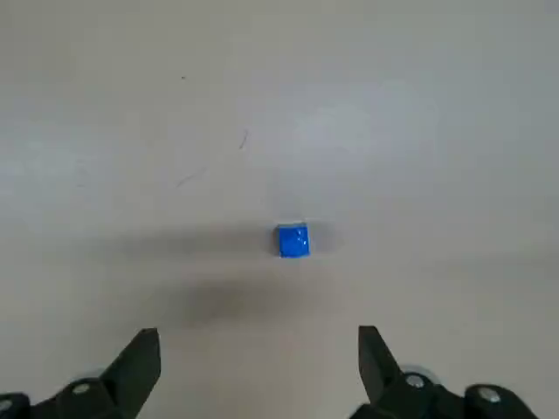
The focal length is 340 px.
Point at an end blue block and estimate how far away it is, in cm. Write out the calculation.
Position in the image: (293, 235)
Edge pixels: (291, 224), (295, 257)
Size in the image = sqrt((295 - 291)^2 + (257 - 224)^2) = 33 px
Physical size: about 3.5 cm
Distance from the camera = focal length * physical size / size in the image = 340 * 3.5 / 33 = 36.1 cm
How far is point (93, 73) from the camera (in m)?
0.36
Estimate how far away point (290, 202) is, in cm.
37.7
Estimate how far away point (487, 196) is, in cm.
37.2
